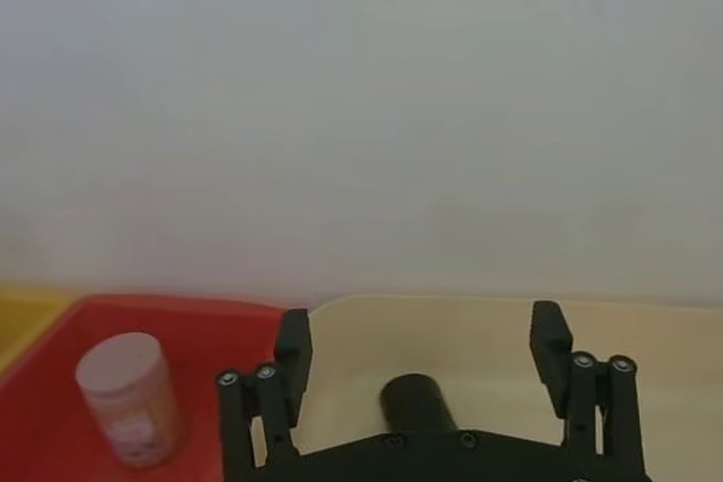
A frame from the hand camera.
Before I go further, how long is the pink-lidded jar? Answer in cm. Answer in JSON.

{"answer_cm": 9.2}

